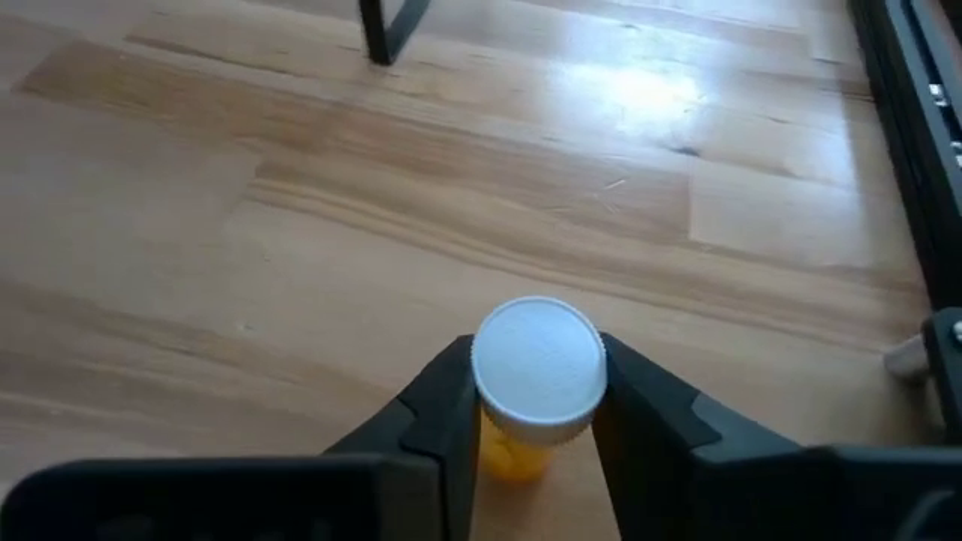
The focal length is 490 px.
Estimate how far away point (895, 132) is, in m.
0.215
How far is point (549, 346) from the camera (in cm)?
9.2
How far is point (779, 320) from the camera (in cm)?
17.1
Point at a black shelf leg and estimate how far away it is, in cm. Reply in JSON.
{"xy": [384, 32], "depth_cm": 21.9}
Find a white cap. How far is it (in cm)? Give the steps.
Location: (540, 368)
Edges: (472, 361), (606, 361)
Span in the image = 606 − 472 = 134 px
True span ≈ 2.5 cm
Depth = focal length × true span / span in the image = 490 × 2.5 / 134 = 9.1 cm
